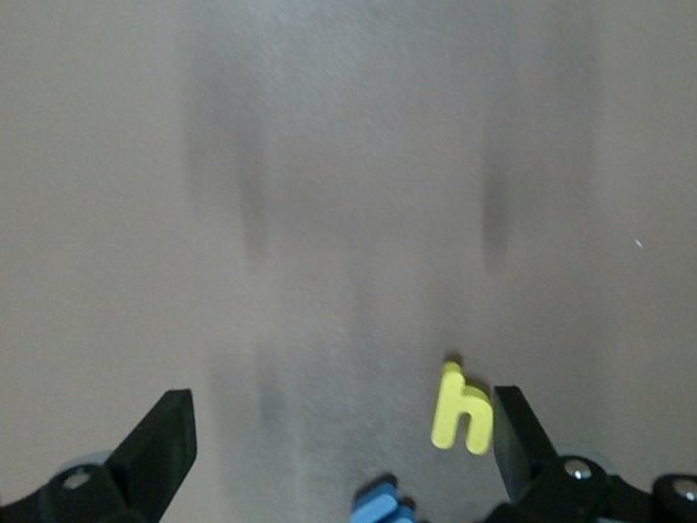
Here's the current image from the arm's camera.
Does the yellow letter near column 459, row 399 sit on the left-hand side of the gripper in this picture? No.
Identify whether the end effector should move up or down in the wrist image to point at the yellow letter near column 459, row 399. Go down.
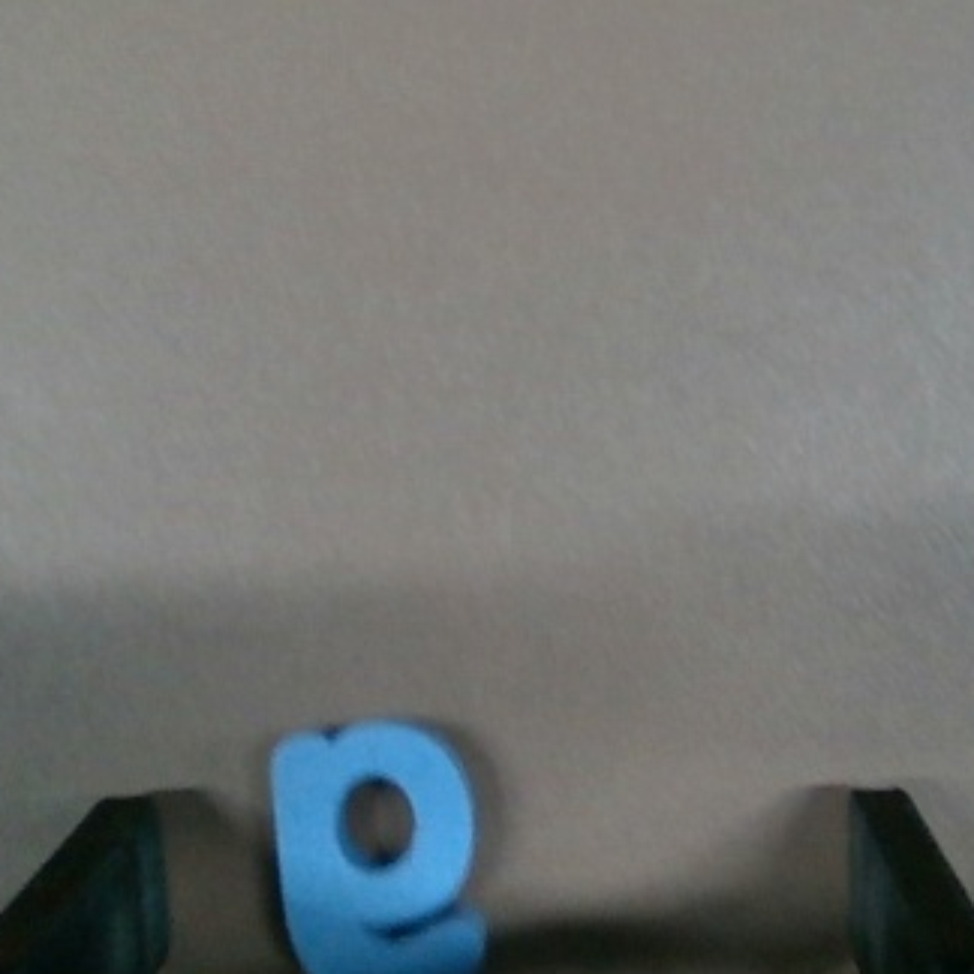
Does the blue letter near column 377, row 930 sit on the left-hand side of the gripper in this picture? Yes.
